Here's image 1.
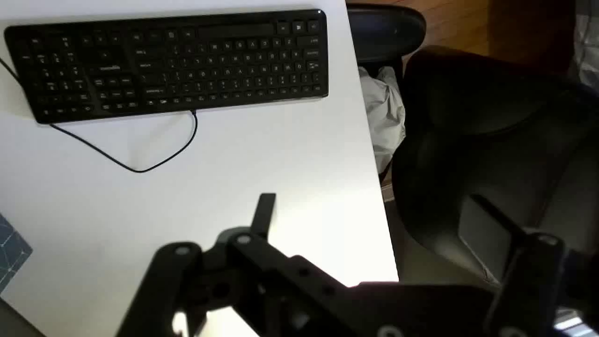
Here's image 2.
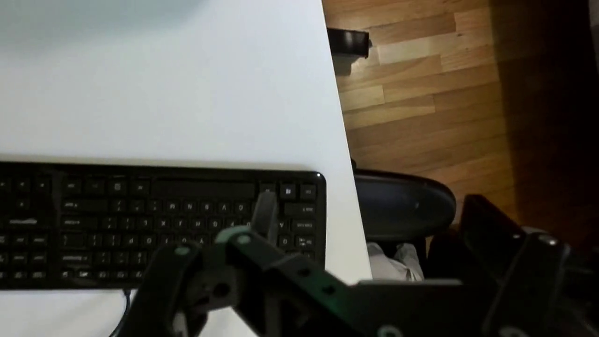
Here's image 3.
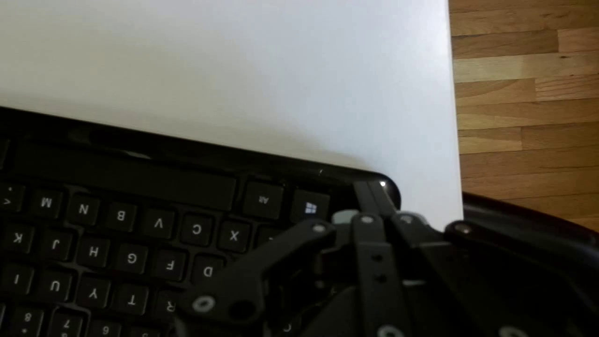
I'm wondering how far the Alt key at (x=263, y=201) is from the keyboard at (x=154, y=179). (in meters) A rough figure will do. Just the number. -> 0.06
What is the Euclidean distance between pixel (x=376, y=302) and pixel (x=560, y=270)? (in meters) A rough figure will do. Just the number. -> 0.06
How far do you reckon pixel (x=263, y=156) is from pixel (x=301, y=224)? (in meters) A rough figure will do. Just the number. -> 0.06
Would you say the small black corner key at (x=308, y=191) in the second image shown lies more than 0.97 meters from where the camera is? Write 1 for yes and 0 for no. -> 0
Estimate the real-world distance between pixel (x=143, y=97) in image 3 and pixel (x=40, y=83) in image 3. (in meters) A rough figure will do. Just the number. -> 0.06
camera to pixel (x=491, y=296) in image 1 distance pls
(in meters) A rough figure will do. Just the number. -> 0.09
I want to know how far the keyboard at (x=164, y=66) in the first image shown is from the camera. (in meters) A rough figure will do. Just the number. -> 0.52
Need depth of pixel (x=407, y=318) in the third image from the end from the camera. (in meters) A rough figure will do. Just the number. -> 0.08
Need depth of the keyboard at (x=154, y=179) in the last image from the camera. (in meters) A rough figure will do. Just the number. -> 0.17
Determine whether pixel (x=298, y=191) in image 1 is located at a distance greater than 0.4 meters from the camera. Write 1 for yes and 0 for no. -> 1
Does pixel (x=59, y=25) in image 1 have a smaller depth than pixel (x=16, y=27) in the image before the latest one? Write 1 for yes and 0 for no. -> 0
